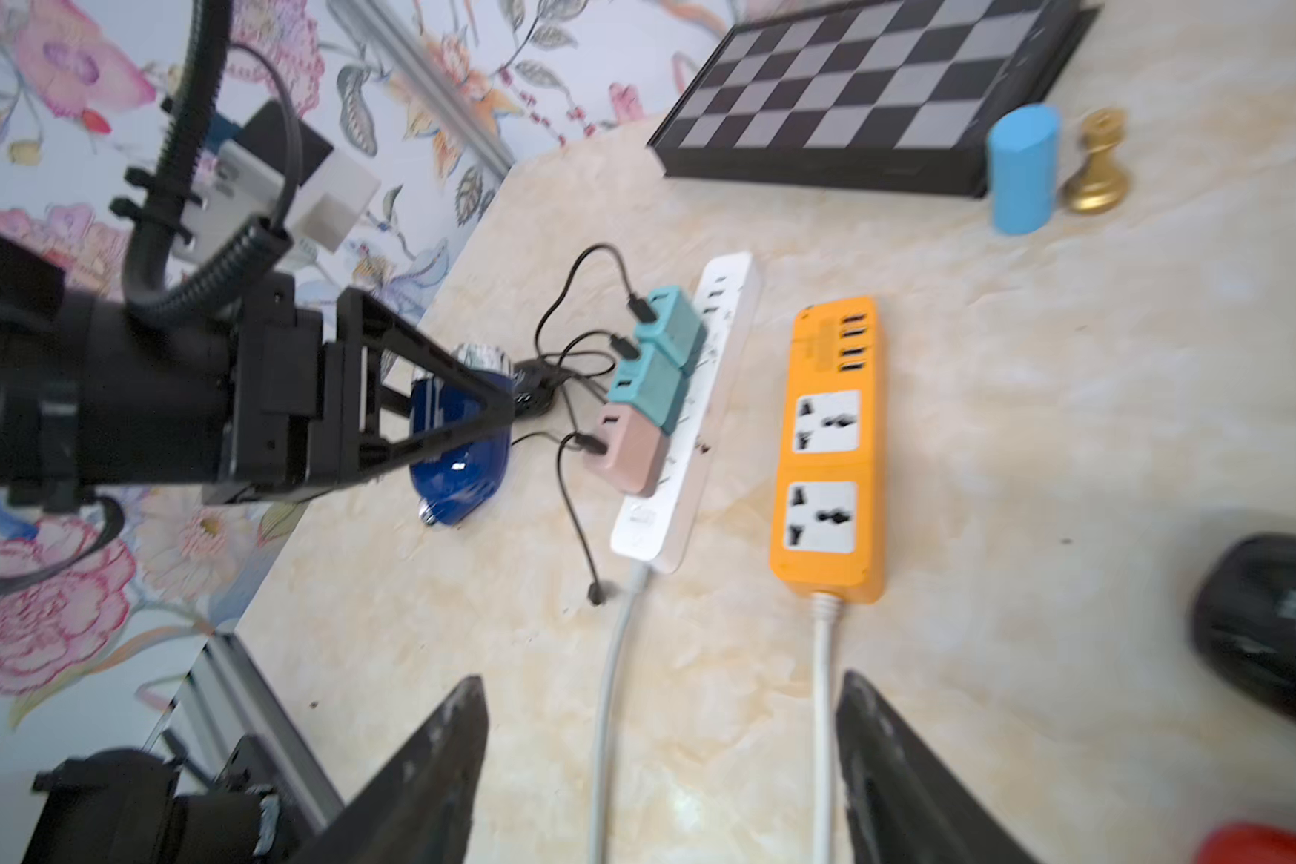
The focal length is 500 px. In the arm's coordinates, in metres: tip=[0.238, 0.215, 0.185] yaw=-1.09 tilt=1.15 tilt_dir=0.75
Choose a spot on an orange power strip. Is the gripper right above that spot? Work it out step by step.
Orange power strip: pixel (828, 517)
Where the gripper would land: (871, 765)
Gap right in the picture ~ 0.008 m (measured in the arm's xy plane; from this camera angle, the point appears left of the landing spot)
Gap up in the picture ~ 0.096 m
Picture right, in the arm's axes = (cos(yaw), sin(yaw)) = (cos(-1.09), sin(-1.09)) = (0.462, -0.887)
Picture up, in the arm's axes = (-sin(yaw), cos(yaw)) = (0.887, 0.462)
Move = gap right * picture right + gap up * picture up = 0.008 * (0.462, -0.887) + 0.096 * (0.887, 0.462) = (0.089, 0.037) m
New position = tip + move = (0.238, 0.215) + (0.089, 0.037) = (0.327, 0.252) m
Length of the move = sqrt(0.089**2 + 0.037**2) = 0.096 m
Lined up (within 0.02 m)? 0.096 >= 0.02, so no
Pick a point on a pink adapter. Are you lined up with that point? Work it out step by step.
Pink adapter: pixel (630, 465)
Where the gripper would land: (871, 765)
Gap right in the picture ~ -0.092 m
Gap up in the picture ~ 0.139 m
Picture right, in the arm's axes = (cos(yaw), sin(yaw)) = (cos(-1.09), sin(-1.09)) = (0.462, -0.887)
Picture up, in the arm's axes = (-sin(yaw), cos(yaw)) = (0.887, 0.462)
Move = gap right * picture right + gap up * picture up = -0.092 * (0.462, -0.887) + 0.139 * (0.887, 0.462) = (0.081, 0.146) m
New position = tip + move = (0.238, 0.215) + (0.081, 0.146) = (0.319, 0.361) m
Length of the move = sqrt(0.081**2 + 0.146**2) = 0.167 m
Lined up (within 0.02 m)? 0.167 >= 0.02, so no
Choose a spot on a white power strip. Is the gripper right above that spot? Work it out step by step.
White power strip: pixel (655, 520)
Where the gripper would land: (871, 765)
Gap right in the picture ~ -0.095 m
Gap up in the picture ~ 0.121 m
Picture right, in the arm's axes = (cos(yaw), sin(yaw)) = (cos(-1.09), sin(-1.09)) = (0.462, -0.887)
Picture up, in the arm's axes = (-sin(yaw), cos(yaw)) = (0.887, 0.462)
Move = gap right * picture right + gap up * picture up = -0.095 * (0.462, -0.887) + 0.121 * (0.887, 0.462) = (0.063, 0.140) m
New position = tip + move = (0.238, 0.215) + (0.063, 0.140) = (0.301, 0.355) m
Length of the move = sqrt(0.063**2 + 0.140**2) = 0.154 m
Lined up (within 0.02 m)? 0.154 >= 0.02, so no
